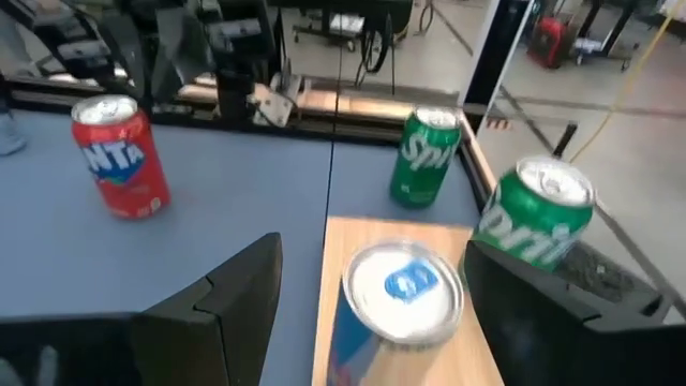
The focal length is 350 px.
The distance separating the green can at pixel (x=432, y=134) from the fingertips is 29cm.
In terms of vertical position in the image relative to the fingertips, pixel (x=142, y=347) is further down.
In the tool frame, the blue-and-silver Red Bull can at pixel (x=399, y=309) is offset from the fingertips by 1cm to the right, 4cm down and 2cm forward.
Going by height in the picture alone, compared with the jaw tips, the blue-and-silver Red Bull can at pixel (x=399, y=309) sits lower.
